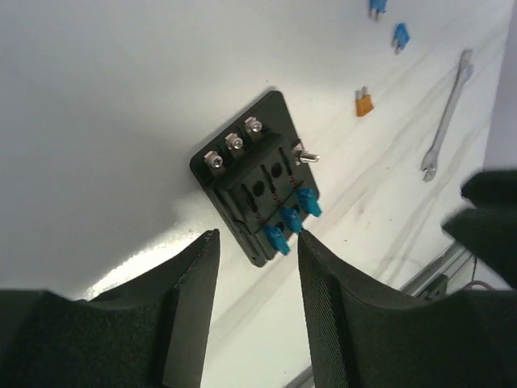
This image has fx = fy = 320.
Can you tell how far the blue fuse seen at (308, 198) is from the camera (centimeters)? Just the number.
18.2

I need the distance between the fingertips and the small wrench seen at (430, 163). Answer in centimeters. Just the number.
30.1

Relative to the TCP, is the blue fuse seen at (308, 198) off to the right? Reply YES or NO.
YES.

